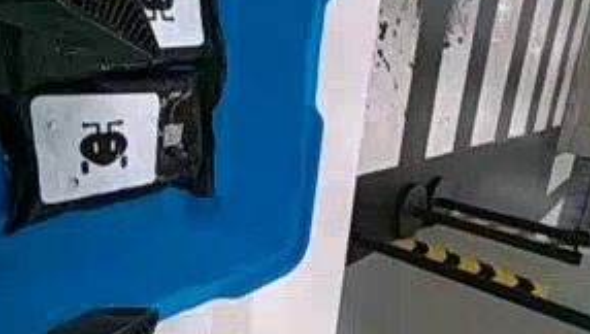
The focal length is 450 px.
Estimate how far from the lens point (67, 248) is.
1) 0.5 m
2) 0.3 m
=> 2
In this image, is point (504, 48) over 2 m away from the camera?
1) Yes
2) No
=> 1
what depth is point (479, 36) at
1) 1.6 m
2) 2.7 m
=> 2
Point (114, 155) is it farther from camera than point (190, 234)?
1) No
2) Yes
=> 1
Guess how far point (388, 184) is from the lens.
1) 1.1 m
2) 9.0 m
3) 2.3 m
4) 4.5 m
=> 3
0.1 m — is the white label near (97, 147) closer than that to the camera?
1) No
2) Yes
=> 1
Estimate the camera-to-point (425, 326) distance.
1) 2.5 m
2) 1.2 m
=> 1
